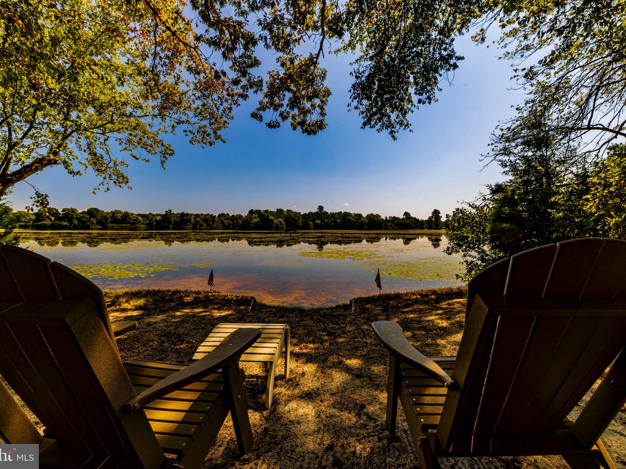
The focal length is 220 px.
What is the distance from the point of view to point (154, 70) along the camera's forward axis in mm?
5819

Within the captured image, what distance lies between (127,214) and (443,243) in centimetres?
7283

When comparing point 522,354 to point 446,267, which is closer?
point 522,354

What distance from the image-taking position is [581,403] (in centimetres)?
228

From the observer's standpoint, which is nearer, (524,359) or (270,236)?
(524,359)

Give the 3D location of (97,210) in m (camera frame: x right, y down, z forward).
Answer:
(-52.68, -5.74, 53.20)

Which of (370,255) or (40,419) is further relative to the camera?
(370,255)

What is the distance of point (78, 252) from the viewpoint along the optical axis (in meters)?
19.7

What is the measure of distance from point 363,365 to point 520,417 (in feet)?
6.45

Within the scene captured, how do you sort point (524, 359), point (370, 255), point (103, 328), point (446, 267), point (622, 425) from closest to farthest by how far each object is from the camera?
point (103, 328) < point (524, 359) < point (622, 425) < point (446, 267) < point (370, 255)

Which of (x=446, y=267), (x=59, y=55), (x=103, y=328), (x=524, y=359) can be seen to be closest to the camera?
(x=103, y=328)

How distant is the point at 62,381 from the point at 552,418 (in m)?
2.23

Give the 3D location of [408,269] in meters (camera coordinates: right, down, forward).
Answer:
(5.39, 1.94, 11.99)

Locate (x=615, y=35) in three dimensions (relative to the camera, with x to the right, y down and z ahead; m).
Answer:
(5.69, -3.72, 3.98)

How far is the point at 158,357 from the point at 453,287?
862cm

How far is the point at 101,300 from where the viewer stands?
2.44 ft

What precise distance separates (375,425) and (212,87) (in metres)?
7.89

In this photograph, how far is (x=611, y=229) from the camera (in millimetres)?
4414

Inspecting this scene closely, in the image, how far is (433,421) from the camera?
3.87 ft

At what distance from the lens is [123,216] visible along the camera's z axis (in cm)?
5673

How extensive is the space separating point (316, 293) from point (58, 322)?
8.19 metres

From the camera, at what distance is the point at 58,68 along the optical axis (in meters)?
5.22

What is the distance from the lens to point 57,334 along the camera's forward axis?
0.75 metres
